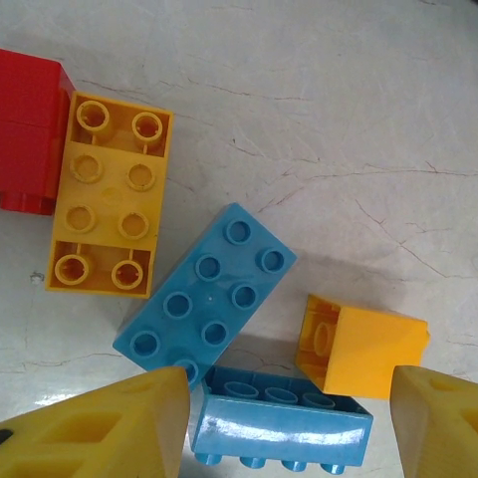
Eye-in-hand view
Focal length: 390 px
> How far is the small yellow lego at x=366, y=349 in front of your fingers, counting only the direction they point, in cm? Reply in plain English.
The axial distance from the jaws to the small yellow lego at x=366, y=349 is 4.2 centimeters.
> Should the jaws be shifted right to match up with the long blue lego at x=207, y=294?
no
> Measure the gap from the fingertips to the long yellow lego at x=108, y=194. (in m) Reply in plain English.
The gap from the gripper tips to the long yellow lego at x=108, y=194 is around 0.083 meters.
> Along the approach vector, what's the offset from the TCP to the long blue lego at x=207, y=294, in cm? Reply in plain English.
Moving straight along its axis, the tool tip reaches the level of the long blue lego at x=207, y=294 after 4.5 centimeters.
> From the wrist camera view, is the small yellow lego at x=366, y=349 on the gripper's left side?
no
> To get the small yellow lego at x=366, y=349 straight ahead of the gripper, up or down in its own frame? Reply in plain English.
For pointing at the small yellow lego at x=366, y=349, the required vertical shift in the tool frame is down.
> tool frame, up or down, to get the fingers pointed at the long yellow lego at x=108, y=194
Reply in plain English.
In the gripper frame, the vertical direction toward the long yellow lego at x=108, y=194 is up.
